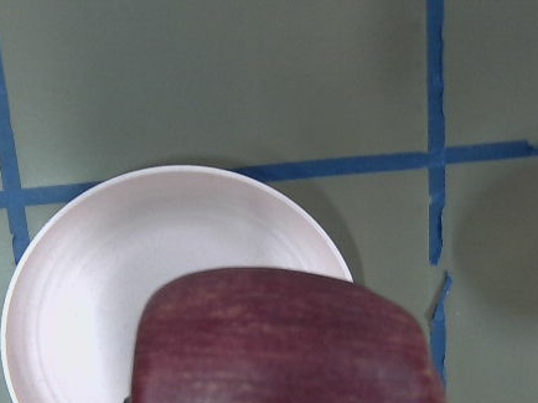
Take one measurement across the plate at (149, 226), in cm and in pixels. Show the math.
True span: about 17.9 cm
Opposite edges: (6, 382), (278, 193)
Span in the image = sqrt((278 - 6)^2 + (382 - 193)^2) = 331 px
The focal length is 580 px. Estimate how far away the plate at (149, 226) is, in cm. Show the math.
Depth = focal length * true span / span in the image = 580 * 17.9 / 331 = 31.4 cm
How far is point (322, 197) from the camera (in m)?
0.335
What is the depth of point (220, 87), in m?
0.320
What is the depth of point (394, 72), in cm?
32.4
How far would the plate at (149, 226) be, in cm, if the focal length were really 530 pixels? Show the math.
Depth = focal length * true span / span in the image = 530 * 17.9 / 331 = 28.7 cm
